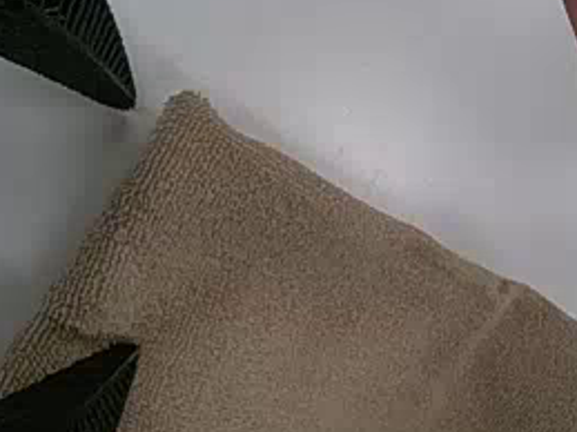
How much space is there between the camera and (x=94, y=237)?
18.0 cm

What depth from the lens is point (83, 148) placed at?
0.176m

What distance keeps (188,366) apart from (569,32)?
417 millimetres

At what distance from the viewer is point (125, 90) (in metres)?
0.175

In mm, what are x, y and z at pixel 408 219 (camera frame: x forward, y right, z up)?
(281, 71, -2)

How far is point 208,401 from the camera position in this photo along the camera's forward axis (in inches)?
8.07

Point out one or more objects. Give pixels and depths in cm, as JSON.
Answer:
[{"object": "towel", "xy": [299, 299], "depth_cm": 22.7}]

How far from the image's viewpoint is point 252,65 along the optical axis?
21.8cm

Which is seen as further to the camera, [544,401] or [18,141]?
[544,401]

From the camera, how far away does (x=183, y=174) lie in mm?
194

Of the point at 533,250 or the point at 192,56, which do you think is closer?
the point at 192,56

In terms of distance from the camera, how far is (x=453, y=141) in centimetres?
30.7

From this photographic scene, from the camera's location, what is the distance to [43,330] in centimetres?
17.0

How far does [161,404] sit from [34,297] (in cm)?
6.5

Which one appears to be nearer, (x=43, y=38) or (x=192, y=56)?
(x=43, y=38)

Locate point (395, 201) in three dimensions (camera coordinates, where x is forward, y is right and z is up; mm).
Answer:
(274, 62, 8)

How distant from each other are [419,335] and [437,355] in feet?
0.063

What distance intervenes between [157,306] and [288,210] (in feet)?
0.226
